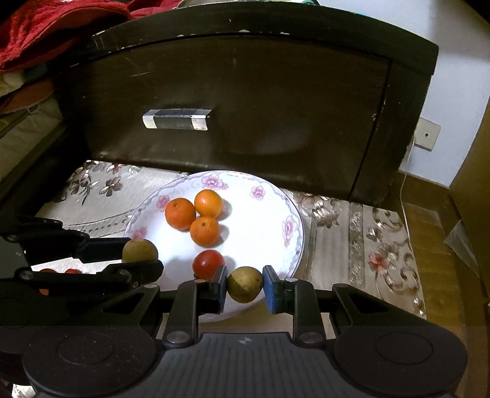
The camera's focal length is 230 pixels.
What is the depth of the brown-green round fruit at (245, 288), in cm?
13.7
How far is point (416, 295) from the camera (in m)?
0.182
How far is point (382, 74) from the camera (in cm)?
15.3
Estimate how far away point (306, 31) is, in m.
0.145
